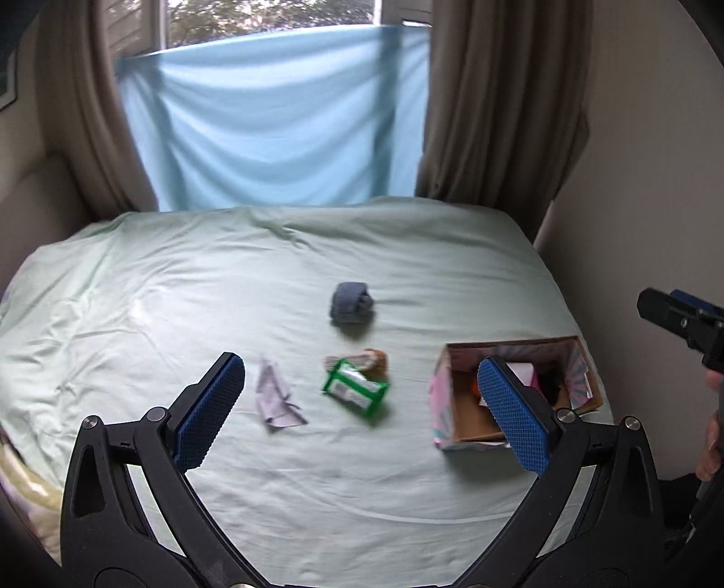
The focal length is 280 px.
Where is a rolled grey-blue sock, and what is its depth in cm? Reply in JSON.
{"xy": [351, 303], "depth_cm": 55.4}
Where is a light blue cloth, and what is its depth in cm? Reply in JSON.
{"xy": [272, 127], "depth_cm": 88.1}
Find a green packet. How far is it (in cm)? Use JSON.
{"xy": [356, 390], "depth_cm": 45.4}
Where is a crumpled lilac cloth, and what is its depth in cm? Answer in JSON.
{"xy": [276, 395], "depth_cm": 46.8}
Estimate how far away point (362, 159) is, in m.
1.01
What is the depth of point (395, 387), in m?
0.49
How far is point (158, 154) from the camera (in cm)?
87.1
